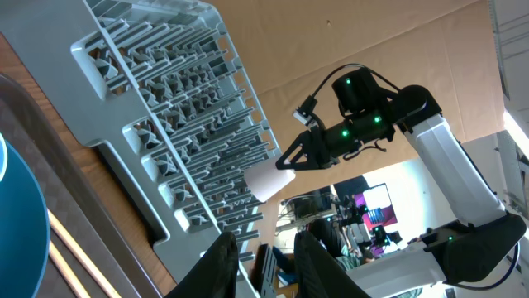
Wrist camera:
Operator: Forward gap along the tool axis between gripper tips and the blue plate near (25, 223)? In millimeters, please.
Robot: 87
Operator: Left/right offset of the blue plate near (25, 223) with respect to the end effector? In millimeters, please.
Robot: 185 to the left
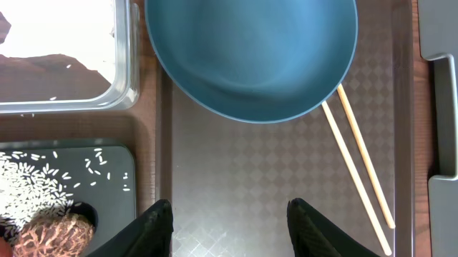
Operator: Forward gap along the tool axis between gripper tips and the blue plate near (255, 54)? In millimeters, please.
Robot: 199
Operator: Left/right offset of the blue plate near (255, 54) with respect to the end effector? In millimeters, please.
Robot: 27 to the right
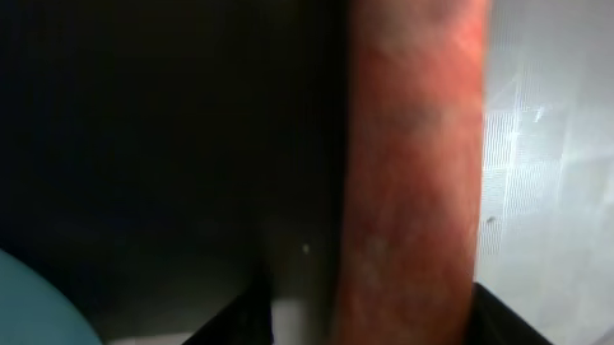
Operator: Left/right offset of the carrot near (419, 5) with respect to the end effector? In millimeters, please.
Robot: 10 to the right
